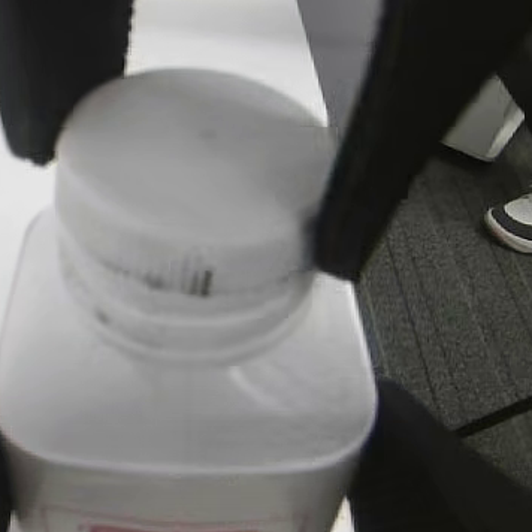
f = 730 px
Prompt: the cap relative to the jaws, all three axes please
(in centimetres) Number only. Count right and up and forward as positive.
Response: +0.0, +4.8, -0.9

